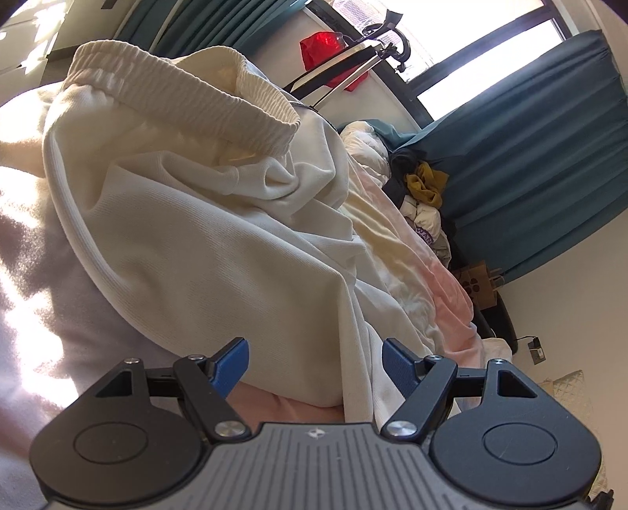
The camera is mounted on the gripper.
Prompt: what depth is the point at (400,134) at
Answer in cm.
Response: 147.4 cm

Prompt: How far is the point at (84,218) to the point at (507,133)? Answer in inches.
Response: 78.2 in

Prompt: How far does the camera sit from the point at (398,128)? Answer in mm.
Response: 1584 mm

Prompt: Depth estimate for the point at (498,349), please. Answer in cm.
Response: 102.9 cm

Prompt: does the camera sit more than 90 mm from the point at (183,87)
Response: yes

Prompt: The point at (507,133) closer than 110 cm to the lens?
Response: no

